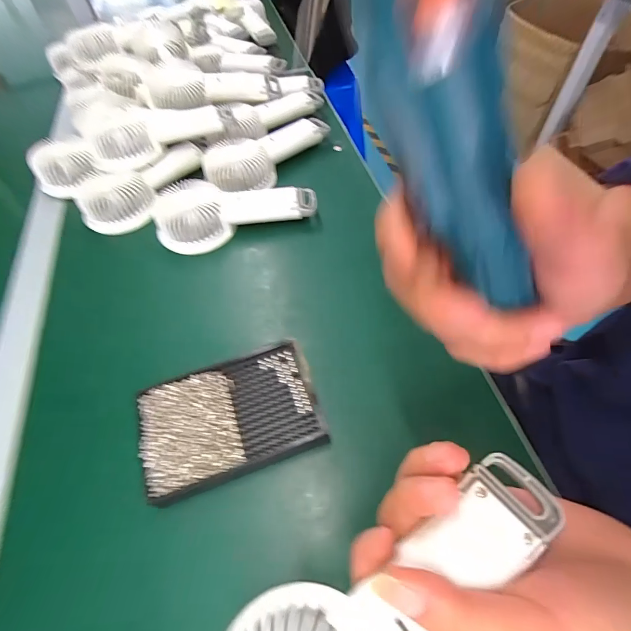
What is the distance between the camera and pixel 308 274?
0.377 meters

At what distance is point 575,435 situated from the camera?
0.310m

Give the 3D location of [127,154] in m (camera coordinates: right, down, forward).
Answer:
(-0.223, -0.191, 0.426)

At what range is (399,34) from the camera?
101 millimetres

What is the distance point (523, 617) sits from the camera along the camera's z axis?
0.128m

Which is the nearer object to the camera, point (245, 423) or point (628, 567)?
point (628, 567)

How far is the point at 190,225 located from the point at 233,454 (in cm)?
24.4

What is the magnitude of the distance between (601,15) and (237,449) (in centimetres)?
125.7

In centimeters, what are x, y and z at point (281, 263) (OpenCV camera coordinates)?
(-3.7, -5.7, 38.8)

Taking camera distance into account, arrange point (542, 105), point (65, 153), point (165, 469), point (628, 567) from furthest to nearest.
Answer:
point (542, 105) > point (65, 153) > point (165, 469) > point (628, 567)

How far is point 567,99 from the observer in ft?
3.307

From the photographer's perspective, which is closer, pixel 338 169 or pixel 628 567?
pixel 628 567

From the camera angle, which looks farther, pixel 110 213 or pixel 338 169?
pixel 338 169

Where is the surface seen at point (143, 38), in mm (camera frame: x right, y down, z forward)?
(-260, -418, 542)

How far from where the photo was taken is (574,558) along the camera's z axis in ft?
0.504

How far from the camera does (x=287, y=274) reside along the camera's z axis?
14.90 inches

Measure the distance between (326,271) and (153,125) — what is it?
337 millimetres

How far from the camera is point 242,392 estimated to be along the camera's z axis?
0.983ft

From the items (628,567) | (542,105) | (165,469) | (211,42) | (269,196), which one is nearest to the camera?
(628,567)

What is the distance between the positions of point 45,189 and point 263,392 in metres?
0.420

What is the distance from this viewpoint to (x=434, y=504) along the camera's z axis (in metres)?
0.150

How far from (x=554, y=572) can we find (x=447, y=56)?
0.637 feet

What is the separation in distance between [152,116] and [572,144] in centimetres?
105.9
